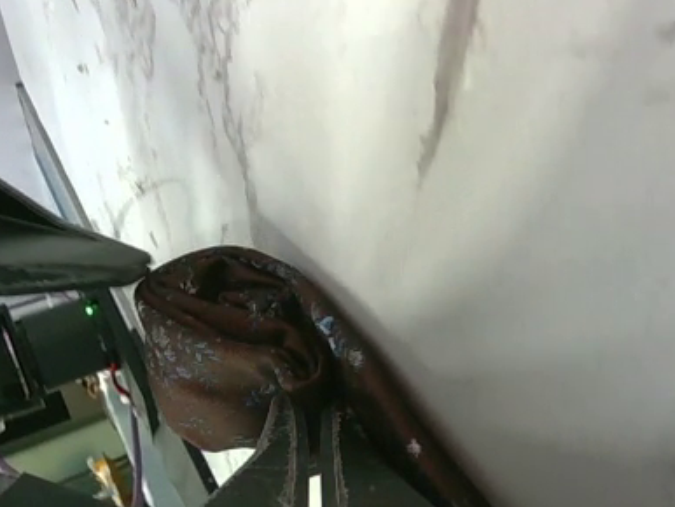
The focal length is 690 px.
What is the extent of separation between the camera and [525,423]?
9.5cm

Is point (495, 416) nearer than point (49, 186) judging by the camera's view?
Yes

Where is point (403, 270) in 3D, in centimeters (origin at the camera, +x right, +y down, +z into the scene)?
(1.1, 0.3, 11.3)

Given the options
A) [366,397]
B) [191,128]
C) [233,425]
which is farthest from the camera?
[191,128]

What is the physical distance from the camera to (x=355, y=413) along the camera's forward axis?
13.0 cm

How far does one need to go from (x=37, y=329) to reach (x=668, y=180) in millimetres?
506

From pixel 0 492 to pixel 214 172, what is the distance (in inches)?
4.62

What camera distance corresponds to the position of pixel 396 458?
0.121 m

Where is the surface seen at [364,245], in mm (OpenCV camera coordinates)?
(5, -1, 123)

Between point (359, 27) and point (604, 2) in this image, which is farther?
point (359, 27)

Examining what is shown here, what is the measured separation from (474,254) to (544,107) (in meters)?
0.025

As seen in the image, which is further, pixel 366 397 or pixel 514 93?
pixel 366 397

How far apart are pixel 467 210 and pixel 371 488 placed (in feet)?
0.130

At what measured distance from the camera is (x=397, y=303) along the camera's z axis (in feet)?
0.389

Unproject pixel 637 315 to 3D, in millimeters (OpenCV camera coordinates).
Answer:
(32, 7, 72)

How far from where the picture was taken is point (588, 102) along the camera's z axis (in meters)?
0.070

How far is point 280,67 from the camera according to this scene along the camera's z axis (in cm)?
13.2

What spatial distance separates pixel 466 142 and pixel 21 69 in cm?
59.3

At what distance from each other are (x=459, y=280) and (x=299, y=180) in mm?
52

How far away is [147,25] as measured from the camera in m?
0.204

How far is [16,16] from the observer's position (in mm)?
501

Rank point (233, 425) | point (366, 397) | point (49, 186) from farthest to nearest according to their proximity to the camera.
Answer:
point (49, 186) → point (233, 425) → point (366, 397)

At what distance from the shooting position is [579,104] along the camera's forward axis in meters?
0.071
